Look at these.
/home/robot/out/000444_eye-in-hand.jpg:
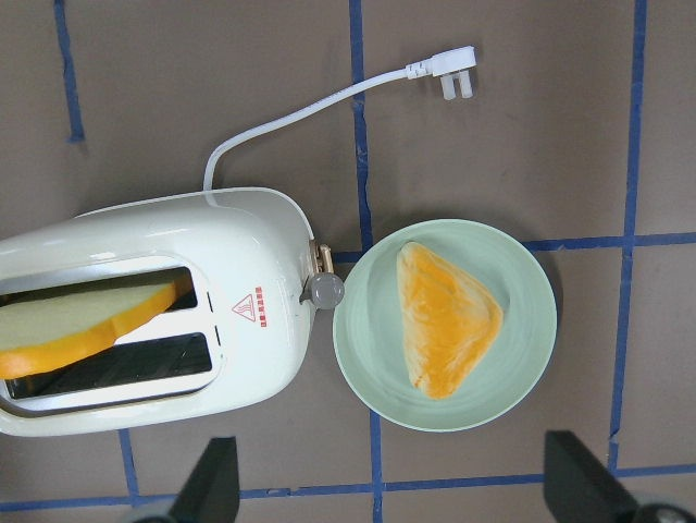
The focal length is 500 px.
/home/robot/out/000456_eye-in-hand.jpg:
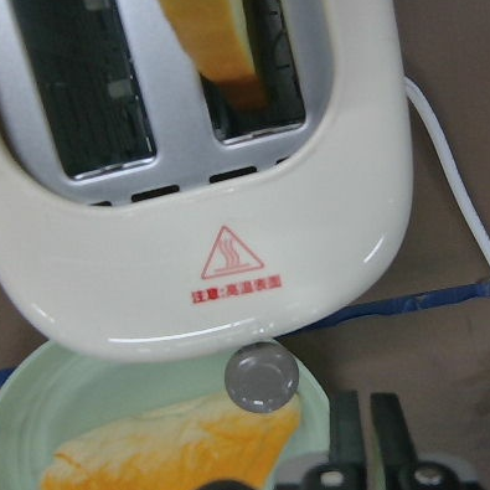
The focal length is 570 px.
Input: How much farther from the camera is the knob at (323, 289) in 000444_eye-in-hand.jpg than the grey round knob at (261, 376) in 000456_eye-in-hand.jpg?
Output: 13.2 cm
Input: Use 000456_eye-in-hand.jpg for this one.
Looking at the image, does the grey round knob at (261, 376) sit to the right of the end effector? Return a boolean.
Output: false
